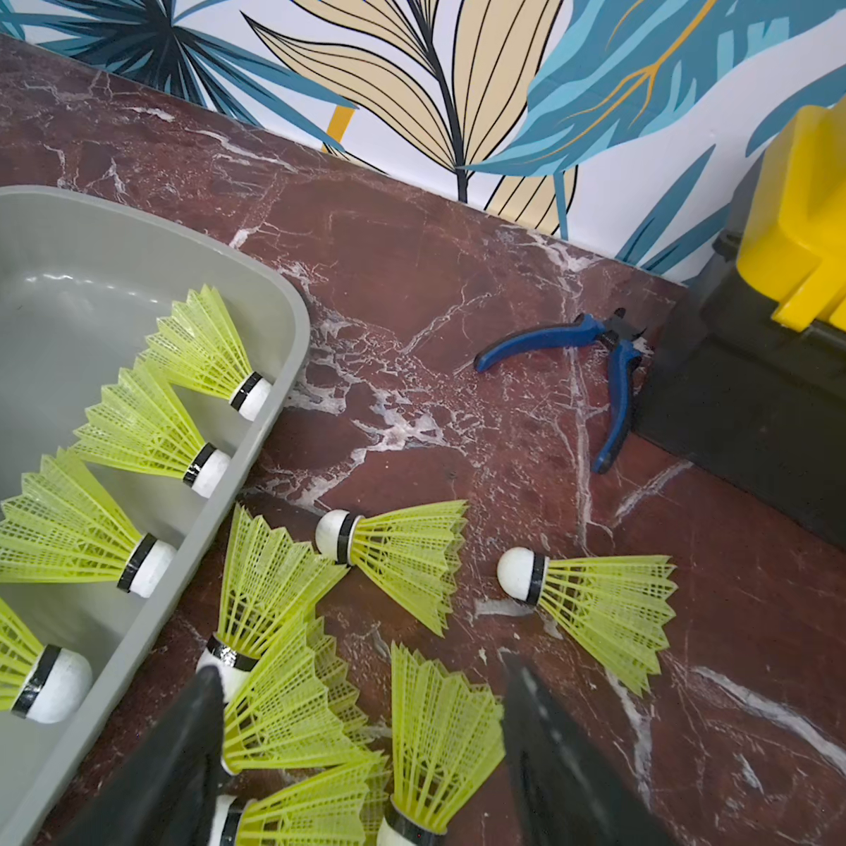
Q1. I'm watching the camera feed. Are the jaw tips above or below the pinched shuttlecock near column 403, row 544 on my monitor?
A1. In the shot, the jaw tips are below the pinched shuttlecock near column 403, row 544.

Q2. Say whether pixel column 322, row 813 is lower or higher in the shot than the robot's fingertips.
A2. In the shot, pixel column 322, row 813 appears lower than the robot's fingertips.

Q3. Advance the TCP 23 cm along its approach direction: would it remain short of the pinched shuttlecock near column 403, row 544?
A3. no

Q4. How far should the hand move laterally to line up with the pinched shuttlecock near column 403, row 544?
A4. Looks like 19 mm to the right.

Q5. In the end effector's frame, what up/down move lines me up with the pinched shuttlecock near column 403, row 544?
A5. It's 66 mm down in the gripper's frame.

